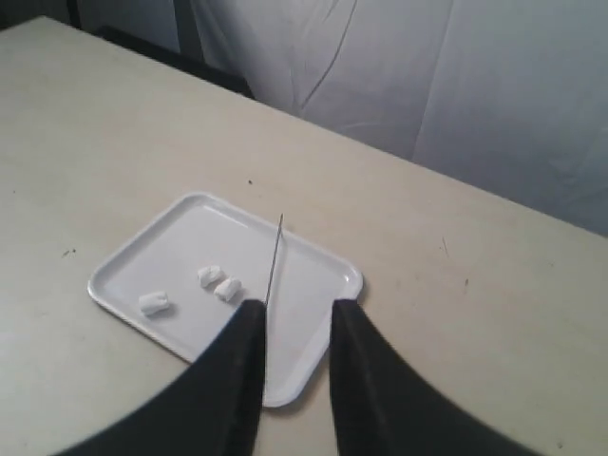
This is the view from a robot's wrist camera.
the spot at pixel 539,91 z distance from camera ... 26.4in
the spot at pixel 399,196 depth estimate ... 25.9in
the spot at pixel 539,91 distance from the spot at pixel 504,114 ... 2.3in
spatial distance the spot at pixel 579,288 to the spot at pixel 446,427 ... 23.2in
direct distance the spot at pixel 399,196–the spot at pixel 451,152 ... 8.0in
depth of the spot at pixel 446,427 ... 2.6in
